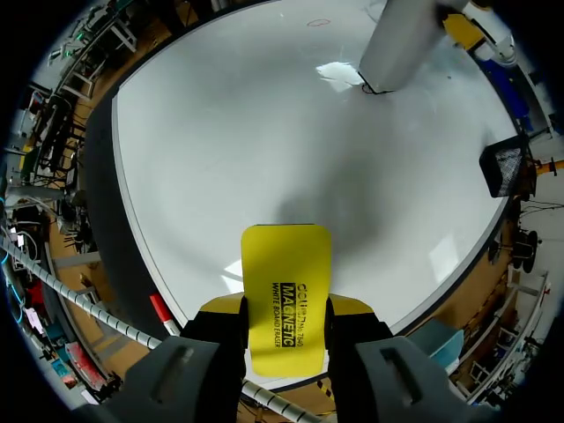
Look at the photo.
camera to pixel (392, 315) distance pls
[cm]
16.5 cm
Could you tell me how far apart pixel (408, 241) and pixel (291, 220) really are (cm)?
12.7 cm
Compute the depth of pixel (408, 241) in camera coordinates. [cm]
16.5 cm
